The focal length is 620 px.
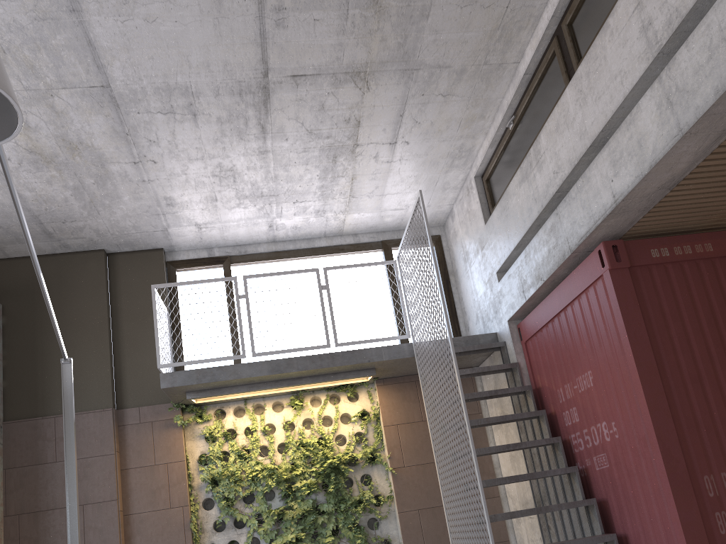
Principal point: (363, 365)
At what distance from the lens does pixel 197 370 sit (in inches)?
254

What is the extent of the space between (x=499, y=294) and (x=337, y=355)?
1.87 meters

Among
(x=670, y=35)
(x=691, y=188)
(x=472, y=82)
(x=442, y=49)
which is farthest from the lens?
(x=472, y=82)

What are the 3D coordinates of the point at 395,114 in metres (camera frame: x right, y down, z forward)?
(0.31, -2.40, 5.95)

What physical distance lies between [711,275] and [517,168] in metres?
2.08

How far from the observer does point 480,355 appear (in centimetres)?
715

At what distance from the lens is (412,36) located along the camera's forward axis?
16.5 ft

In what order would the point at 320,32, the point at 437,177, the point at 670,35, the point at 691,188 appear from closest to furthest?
1. the point at 670,35
2. the point at 691,188
3. the point at 320,32
4. the point at 437,177

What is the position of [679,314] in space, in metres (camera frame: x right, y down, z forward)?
(2.40, -0.38, 4.71)

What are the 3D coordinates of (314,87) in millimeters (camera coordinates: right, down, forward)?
(-423, -2425, 5416)

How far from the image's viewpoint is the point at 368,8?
4689mm

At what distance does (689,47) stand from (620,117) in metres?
0.84

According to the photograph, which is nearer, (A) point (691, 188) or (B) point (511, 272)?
(A) point (691, 188)

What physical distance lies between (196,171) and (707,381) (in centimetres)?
502

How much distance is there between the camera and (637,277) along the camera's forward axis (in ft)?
15.6

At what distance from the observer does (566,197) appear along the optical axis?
16.4 ft

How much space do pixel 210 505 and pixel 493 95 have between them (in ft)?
17.5

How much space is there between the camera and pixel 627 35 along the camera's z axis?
3.98 meters

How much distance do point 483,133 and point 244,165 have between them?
250 cm

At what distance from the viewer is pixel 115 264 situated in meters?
7.60

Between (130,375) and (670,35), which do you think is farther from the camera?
(130,375)

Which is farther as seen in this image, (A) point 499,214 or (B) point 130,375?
(B) point 130,375

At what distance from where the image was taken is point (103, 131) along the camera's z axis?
18.1 ft
